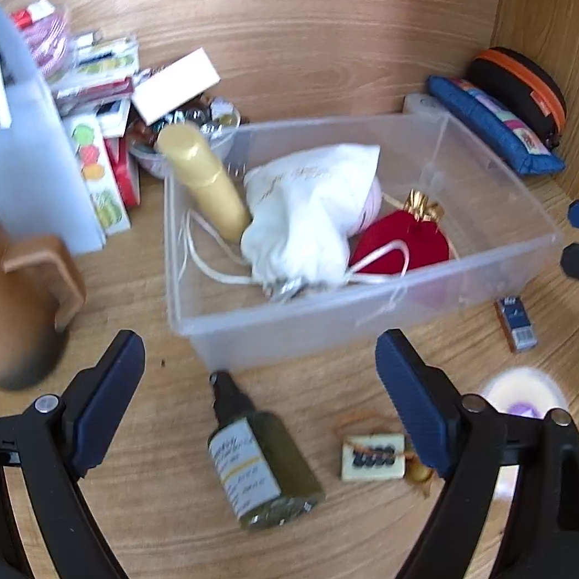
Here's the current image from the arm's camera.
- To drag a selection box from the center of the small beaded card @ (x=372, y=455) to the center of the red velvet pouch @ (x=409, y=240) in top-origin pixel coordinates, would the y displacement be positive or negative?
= negative
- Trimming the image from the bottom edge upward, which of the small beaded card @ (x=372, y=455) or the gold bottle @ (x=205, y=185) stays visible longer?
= the gold bottle
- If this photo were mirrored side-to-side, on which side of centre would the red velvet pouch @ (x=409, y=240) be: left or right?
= left
